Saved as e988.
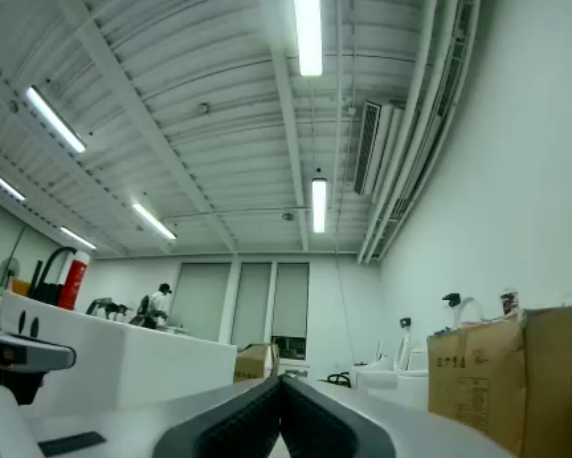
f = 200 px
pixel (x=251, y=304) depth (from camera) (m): 3.87
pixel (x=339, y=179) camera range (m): 2.87
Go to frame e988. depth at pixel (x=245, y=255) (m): 4.46
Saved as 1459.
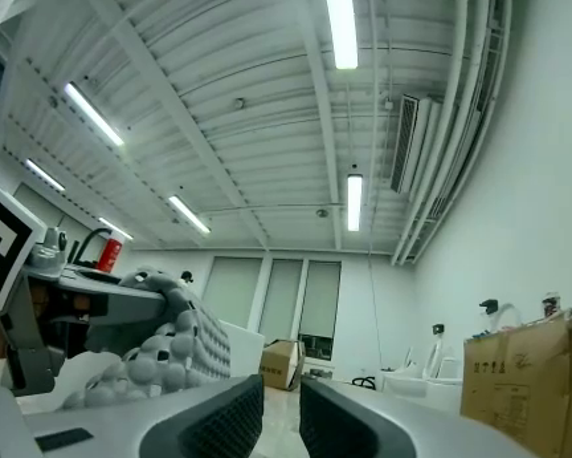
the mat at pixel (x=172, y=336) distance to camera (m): 0.14
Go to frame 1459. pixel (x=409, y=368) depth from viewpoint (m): 1.94
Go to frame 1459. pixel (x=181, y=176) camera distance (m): 3.23
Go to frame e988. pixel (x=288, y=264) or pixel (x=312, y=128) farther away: pixel (x=288, y=264)
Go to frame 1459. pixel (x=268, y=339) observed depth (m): 3.54
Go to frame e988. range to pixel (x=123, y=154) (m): 2.48
